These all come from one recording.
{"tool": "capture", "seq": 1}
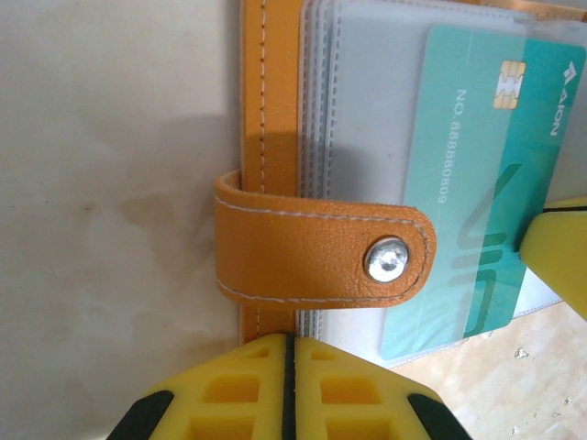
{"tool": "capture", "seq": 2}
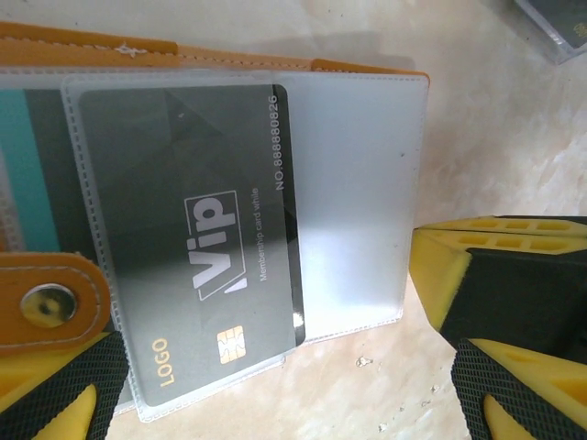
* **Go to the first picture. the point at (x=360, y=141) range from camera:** 8 centimetres.
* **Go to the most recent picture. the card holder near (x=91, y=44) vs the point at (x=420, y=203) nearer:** The card holder near (x=91, y=44).
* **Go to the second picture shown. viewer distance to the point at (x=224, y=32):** 10 centimetres.
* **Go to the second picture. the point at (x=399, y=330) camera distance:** 19 centimetres.
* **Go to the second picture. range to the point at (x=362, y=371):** 18 centimetres.
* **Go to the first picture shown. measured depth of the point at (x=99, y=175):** 7 centimetres.
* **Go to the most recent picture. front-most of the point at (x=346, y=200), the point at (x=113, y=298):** The point at (x=113, y=298).
